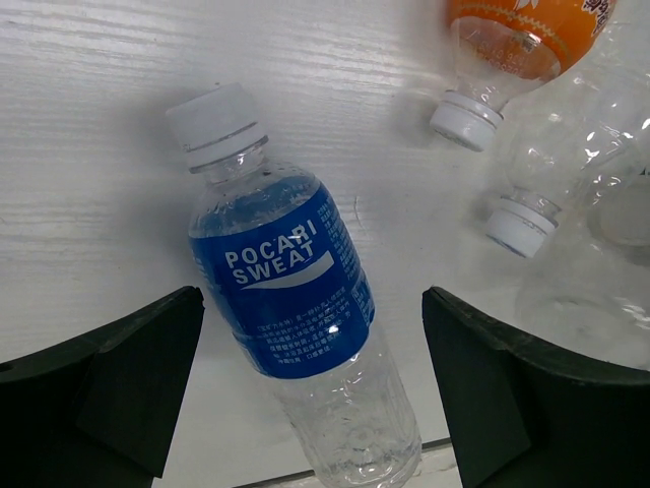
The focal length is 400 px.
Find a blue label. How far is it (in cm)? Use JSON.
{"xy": [287, 282], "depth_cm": 14.2}
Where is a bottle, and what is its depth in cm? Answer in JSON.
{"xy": [276, 256], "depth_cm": 13.8}
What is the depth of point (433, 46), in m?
0.20
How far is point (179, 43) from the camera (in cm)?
15.9
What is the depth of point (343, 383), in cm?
17.1
